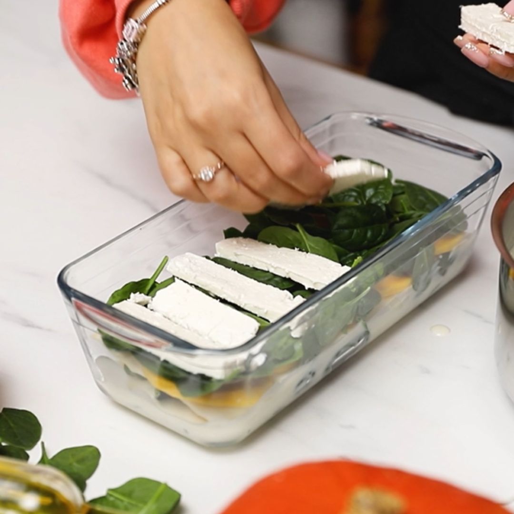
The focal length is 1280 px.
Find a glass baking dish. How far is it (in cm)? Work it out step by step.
Location: (301, 332)
Edges: (98, 384), (499, 172)
Size in pixels = √((499 - 98)² + (384 - 172)²) = 454 px
Actual size ≈ 25.4 cm
Distance = focal length · actual size / size in pixels = 1280 · 25.4 / 454 = 71.6 cm
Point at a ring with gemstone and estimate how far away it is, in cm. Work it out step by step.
Location: (208, 172)
Edges: (194, 179), (224, 163)
Size in pixels = √((224 - 194)² + (179 - 163)²) = 34 px
Actual size ≈ 1.9 cm
Distance = focal length · actual size / size in pixels = 1280 · 1.9 / 34 = 71.5 cm
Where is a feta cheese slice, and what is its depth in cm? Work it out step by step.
Location: (281, 262)
Edges: (217, 245), (340, 276)
Size in pixels = √((340 - 217)² + (276 - 245)²) = 127 px
Actual size ≈ 7.4 cm
Distance = focal length · actual size / size in pixels = 1280 · 7.4 / 127 = 74.6 cm
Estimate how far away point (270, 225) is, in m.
0.793
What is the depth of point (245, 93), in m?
0.715
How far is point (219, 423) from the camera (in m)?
0.666
